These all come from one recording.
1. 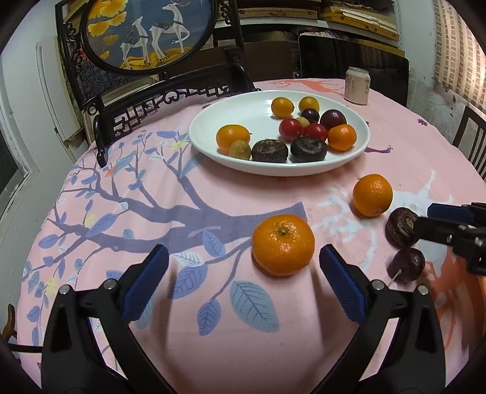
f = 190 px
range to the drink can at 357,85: 32.7 cm.
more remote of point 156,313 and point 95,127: Point 95,127.
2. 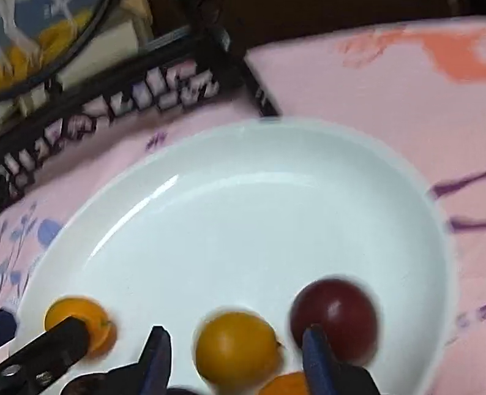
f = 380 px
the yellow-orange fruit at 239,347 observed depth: 14.2 cm.
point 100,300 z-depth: 23.7 cm.
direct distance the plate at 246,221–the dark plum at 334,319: 11.7 cm.
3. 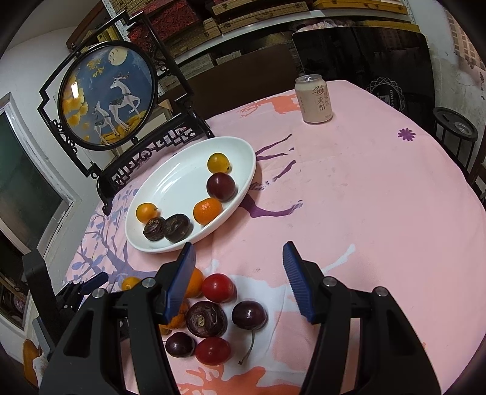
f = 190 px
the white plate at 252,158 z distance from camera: 27.0 cm.
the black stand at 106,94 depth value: 33.6 cm.
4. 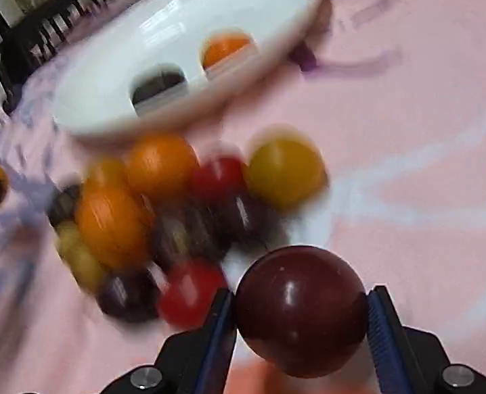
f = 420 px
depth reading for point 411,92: 21.5 cm.
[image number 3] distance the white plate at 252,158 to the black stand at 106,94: 42.8 cm.
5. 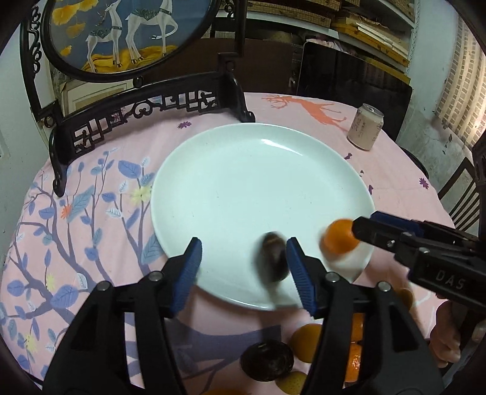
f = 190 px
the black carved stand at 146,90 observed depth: 25.4 cm.
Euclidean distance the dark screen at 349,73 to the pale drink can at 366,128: 88.9 cm.
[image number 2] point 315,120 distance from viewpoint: 31.6 cm.
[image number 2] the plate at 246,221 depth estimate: 24.5 cm.
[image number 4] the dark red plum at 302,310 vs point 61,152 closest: The dark red plum at 302,310.
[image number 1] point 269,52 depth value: 87.5 cm.
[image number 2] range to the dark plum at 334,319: 13.8 cm.
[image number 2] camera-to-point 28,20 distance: 29.9 cm.
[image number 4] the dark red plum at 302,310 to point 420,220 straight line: 8.8 cm.
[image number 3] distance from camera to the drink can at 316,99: 28.7 cm.
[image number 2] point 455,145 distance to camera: 23.9 cm.
